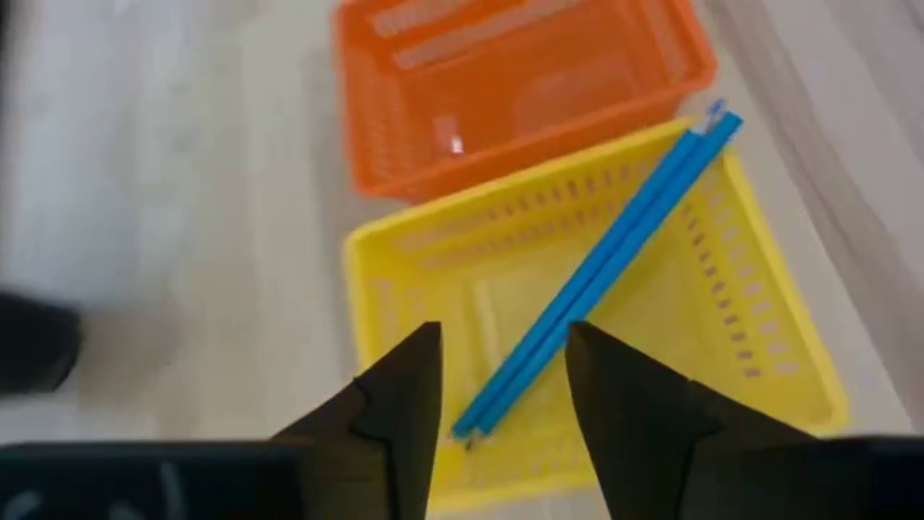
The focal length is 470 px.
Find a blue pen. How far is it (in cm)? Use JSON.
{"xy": [726, 127], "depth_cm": 16.4}
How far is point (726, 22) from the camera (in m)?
0.235
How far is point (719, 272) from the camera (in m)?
0.193
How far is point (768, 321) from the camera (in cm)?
16.4
